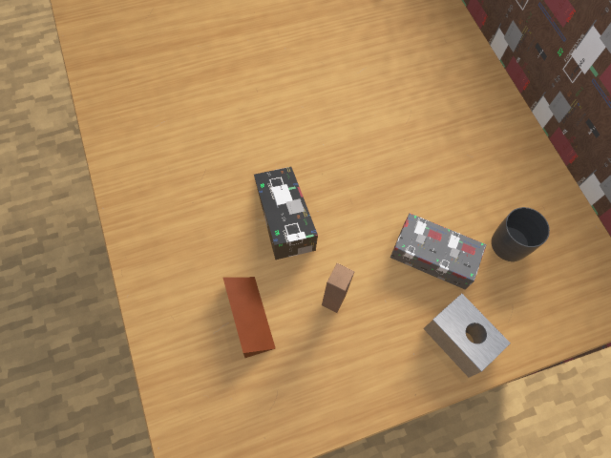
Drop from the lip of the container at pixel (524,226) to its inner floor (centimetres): 7cm
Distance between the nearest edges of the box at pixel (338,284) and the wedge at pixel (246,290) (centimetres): 8cm
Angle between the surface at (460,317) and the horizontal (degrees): 0°
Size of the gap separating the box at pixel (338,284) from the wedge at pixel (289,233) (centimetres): 6cm
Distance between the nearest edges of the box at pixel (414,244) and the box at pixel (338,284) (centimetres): 9cm
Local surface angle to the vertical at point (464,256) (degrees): 90°
